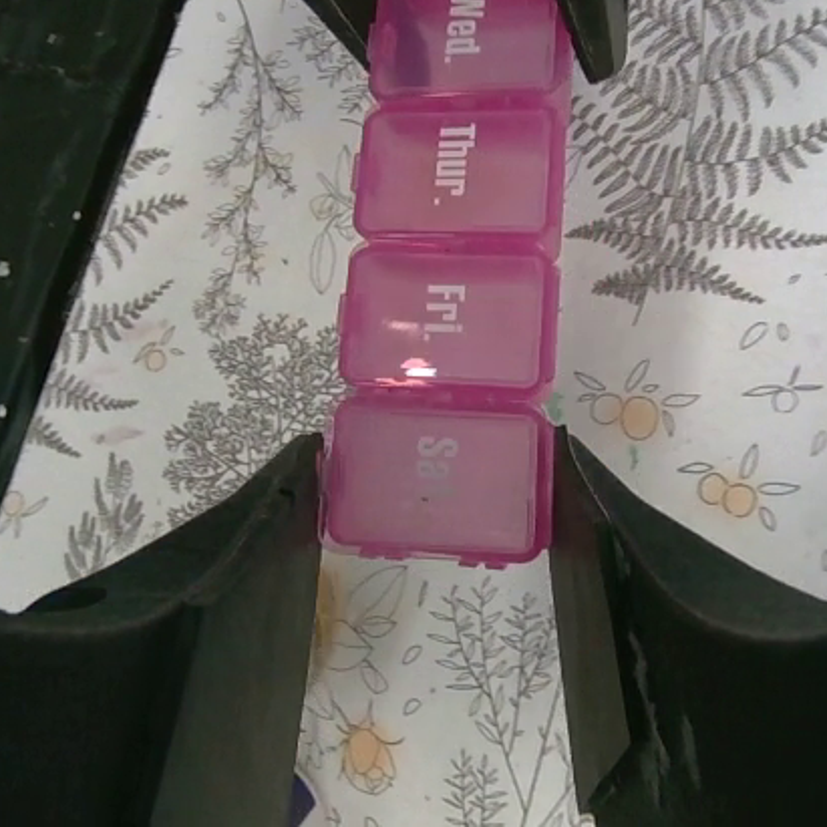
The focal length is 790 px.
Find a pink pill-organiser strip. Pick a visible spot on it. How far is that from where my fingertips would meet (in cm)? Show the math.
Where the fingertips would meet: pixel (438, 454), depth ≈ 14.9 cm
Pink pill-organiser strip: pixel (437, 455), depth ≈ 13.7 cm
Forward = object depth - fingertip depth = 13.7 - 14.9 = -1.2 cm
Right of the fingertips ≈ 0.0 cm
Down from the fingertips ≈ -0.1 cm
Straight-line distance = sqrt(forward^2 + right^2 + down^2) = sqrt((-1.2)^2 + 0.0^2 + (-0.1)^2) = 1.2 cm
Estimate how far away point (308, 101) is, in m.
0.269
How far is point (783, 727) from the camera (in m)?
0.052
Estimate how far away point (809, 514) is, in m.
0.223
